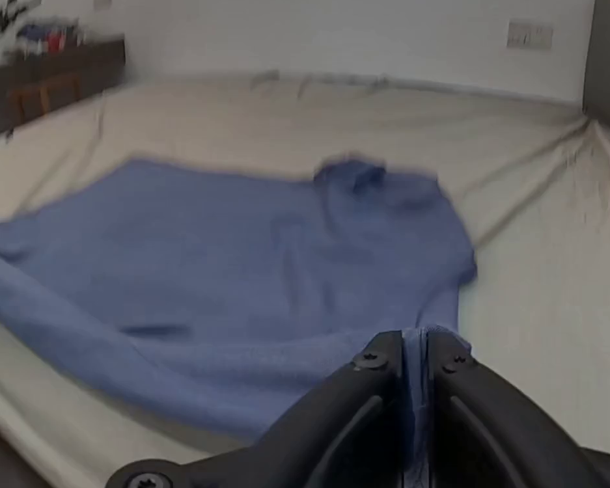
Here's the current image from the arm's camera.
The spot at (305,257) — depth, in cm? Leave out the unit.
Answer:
42.3
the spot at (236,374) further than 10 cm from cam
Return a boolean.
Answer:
true
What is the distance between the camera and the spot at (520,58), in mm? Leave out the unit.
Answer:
1089
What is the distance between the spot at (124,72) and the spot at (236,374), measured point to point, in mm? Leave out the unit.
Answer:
2127
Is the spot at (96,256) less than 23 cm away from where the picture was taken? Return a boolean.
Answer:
false
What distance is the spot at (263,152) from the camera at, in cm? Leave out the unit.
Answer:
72.5
